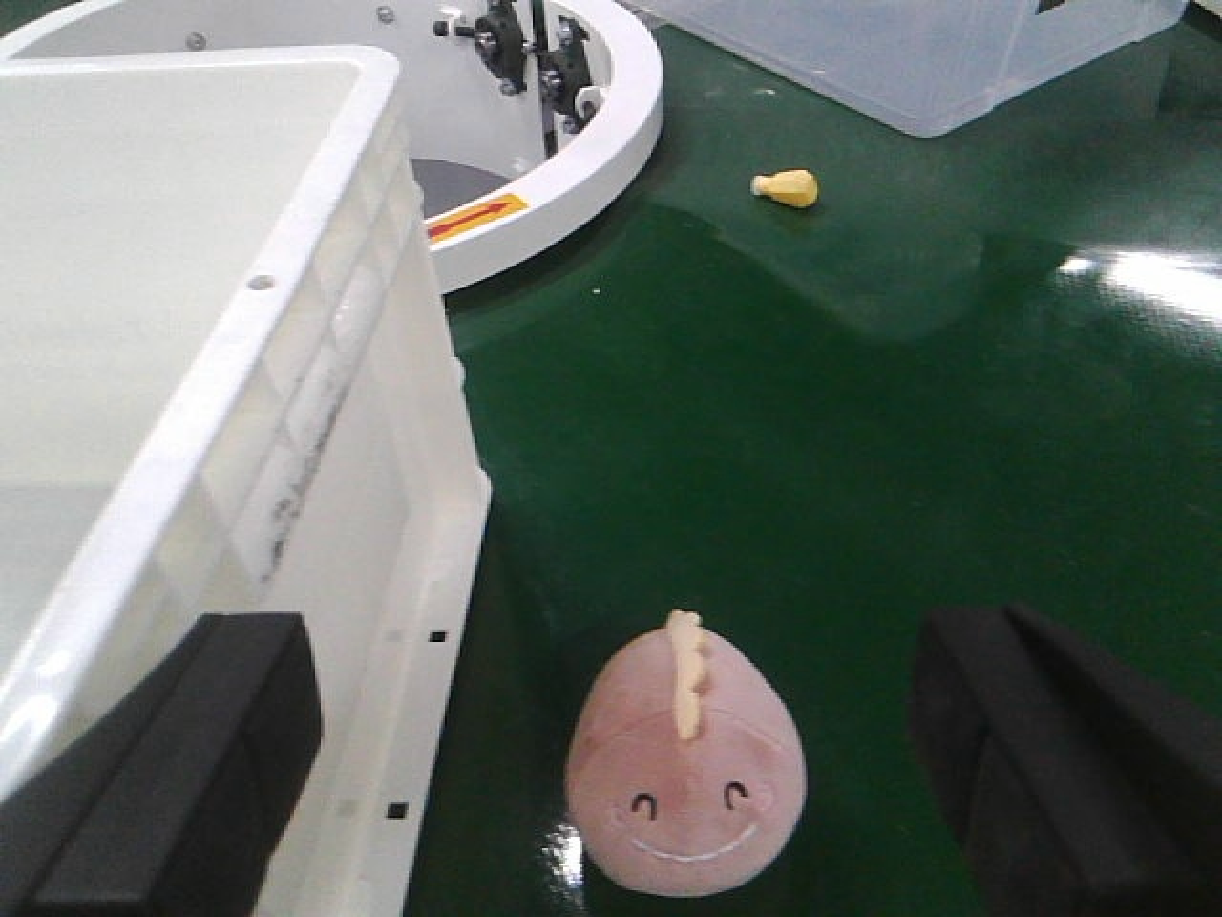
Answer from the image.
Does the pink toy at (x=688, y=767) measure less than 2 inches from side to side? Yes or no?
Answer: No
How far away does the pink toy at (x=688, y=767) sit from the point where this was shot? In inches, please.
Answer: 11.8 inches
